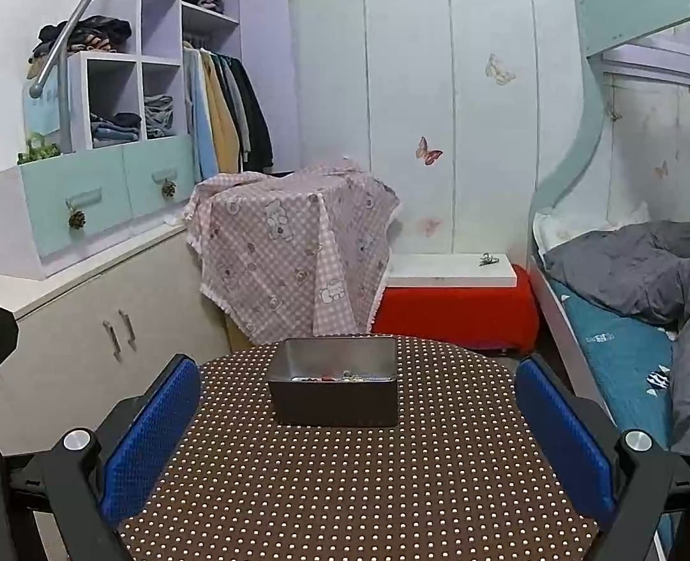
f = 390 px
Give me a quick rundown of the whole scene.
A bedroom seen from between two dark gripper jaws with blue pads. A round brown table with light dots is in front, holding a dark rectangular tin with small items inside. Around it are shelves with clothes, a cloth-draped object, a red low seat with a white board on top, and a bed with grey bedding.
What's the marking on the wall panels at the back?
The pale panels have butterfly designs on them.
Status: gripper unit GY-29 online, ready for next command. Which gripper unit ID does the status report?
GY-29
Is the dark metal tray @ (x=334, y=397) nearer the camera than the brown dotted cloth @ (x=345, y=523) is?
no
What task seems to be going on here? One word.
Picking
